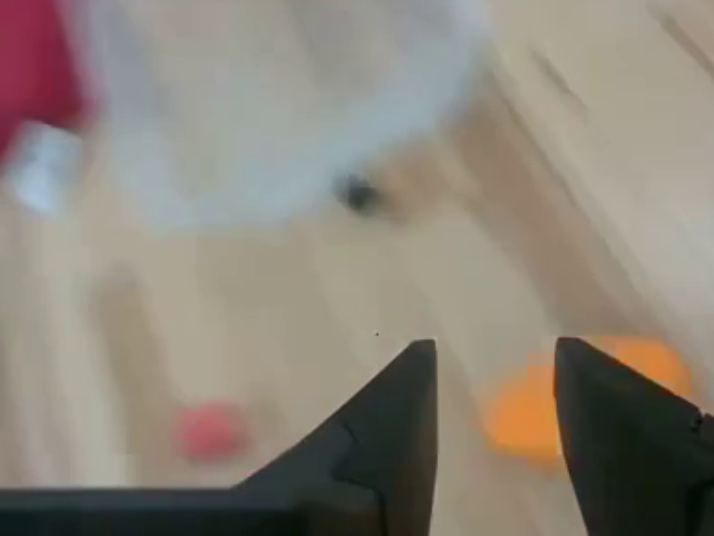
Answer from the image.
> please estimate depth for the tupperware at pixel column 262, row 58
That's 34.6cm.
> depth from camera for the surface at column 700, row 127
About 23.7cm from the camera.
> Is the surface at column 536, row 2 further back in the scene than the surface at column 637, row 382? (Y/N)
Y.
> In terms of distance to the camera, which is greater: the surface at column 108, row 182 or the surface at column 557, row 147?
The surface at column 108, row 182 is further.
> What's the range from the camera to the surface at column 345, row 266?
The camera is 29.4cm from the surface at column 345, row 266.
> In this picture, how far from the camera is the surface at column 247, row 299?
It's roughly 31.3cm from the lens.
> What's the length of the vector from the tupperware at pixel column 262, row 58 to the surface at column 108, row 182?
I get 11.7cm.
